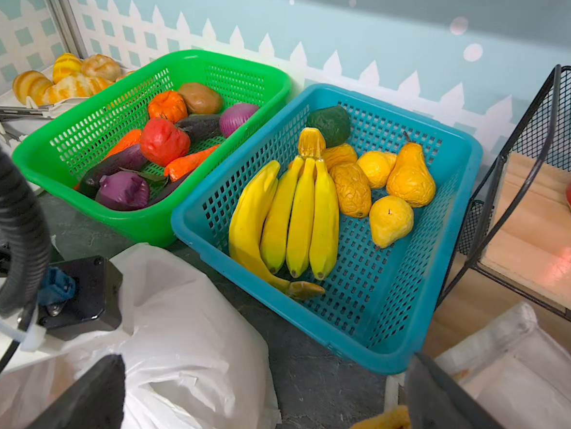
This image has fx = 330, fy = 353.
In this image, is the blue basket at pixel (368,320) less than 17 centimetres from the tips of the fingers?

No

